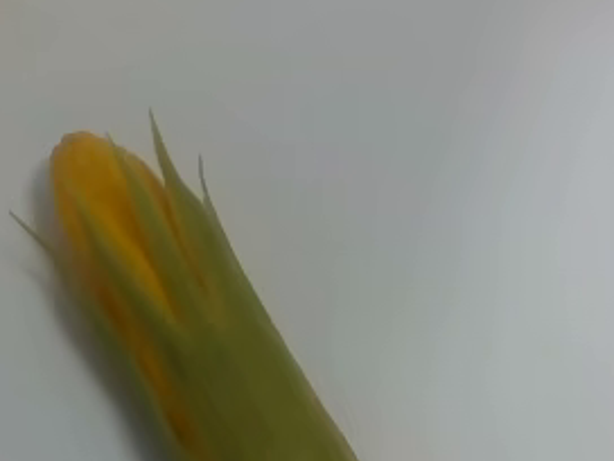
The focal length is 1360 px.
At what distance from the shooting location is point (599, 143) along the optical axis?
1.684ft

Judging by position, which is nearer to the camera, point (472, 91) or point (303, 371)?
point (303, 371)

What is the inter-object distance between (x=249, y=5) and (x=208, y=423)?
0.21 metres

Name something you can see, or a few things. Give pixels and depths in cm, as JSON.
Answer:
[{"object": "corn cob", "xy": [217, 389], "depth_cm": 38.0}]

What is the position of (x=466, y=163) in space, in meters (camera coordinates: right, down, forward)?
(0.058, -0.024, 0.500)

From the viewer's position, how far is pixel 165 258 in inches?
15.97

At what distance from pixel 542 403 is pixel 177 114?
170 mm

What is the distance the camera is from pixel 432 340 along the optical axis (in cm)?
44.8

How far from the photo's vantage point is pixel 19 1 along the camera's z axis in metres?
0.53

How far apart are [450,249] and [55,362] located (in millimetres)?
142

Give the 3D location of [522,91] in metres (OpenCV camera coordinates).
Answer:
(0.082, -0.052, 0.526)

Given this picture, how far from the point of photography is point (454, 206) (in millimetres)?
486

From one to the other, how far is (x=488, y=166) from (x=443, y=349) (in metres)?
0.09

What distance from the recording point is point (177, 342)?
391 mm

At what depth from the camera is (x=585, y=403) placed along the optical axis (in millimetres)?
439

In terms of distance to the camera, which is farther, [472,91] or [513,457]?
[472,91]

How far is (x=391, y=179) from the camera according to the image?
0.49 m
